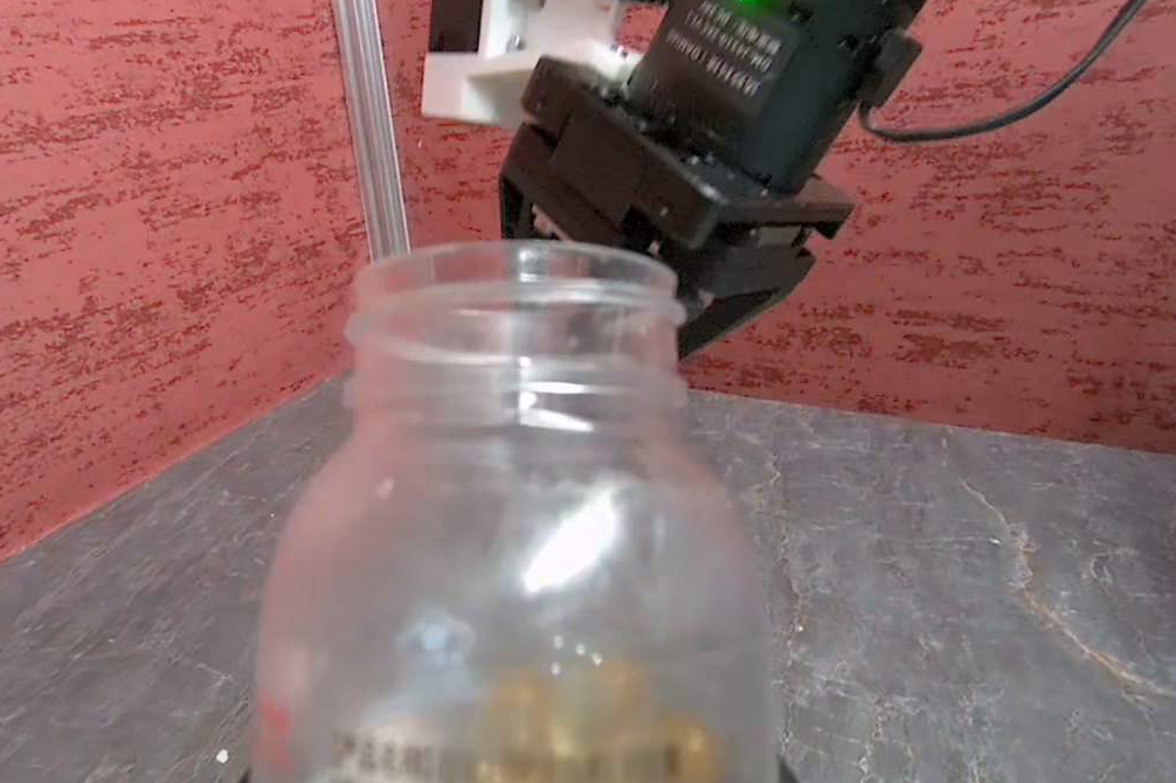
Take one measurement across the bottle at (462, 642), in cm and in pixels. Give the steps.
Real span ≈ 4.6 cm
Edges: (260, 642), (768, 642)
Span in the image = 768 - 260 = 508 px
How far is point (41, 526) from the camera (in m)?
0.597
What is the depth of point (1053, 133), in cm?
55.3
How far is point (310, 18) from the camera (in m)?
0.780
